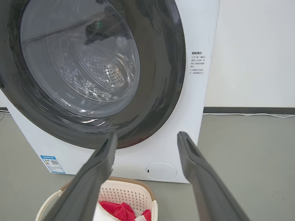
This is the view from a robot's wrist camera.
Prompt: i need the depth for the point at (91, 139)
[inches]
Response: Its depth is about 17.9 inches.

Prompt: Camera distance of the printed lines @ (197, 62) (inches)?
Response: Looks like 13.7 inches.

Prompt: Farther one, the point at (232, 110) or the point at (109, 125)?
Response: Probably the point at (232, 110).

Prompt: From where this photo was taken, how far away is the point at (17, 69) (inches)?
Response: 15.4 inches or so.

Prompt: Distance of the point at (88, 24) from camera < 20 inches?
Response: yes

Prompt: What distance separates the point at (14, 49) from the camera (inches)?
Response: Estimated at 14.4 inches.

